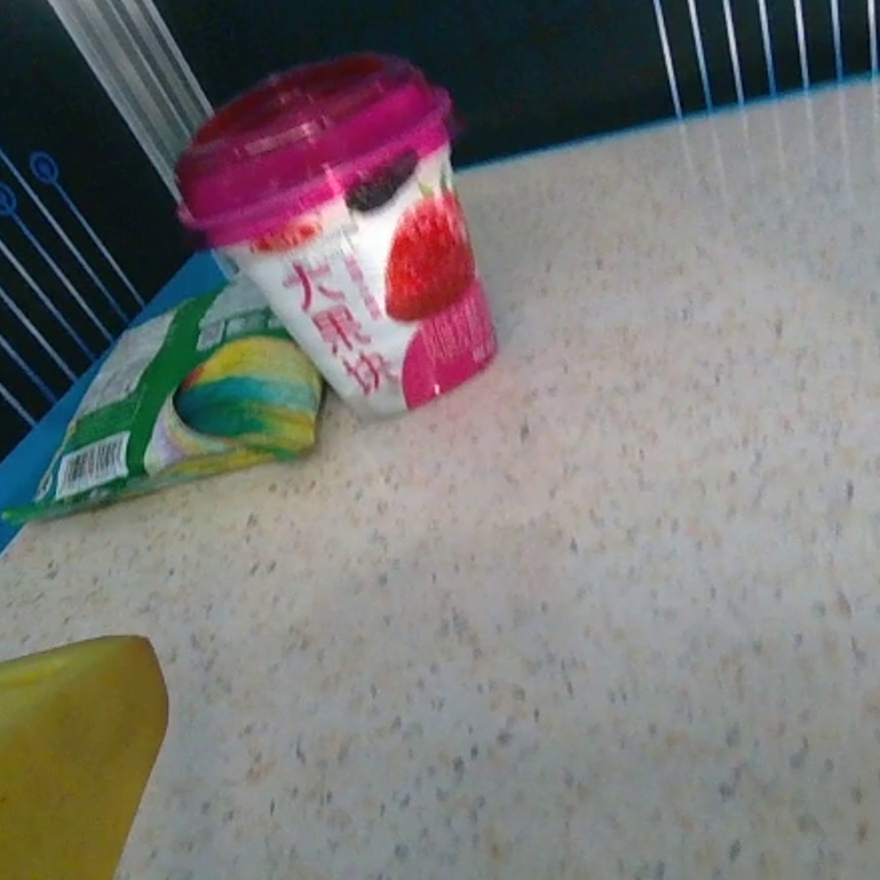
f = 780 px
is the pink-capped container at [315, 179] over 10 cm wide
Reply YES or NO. NO
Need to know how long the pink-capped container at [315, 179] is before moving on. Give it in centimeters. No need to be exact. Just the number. 13
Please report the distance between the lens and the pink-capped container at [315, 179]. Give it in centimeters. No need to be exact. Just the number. 23
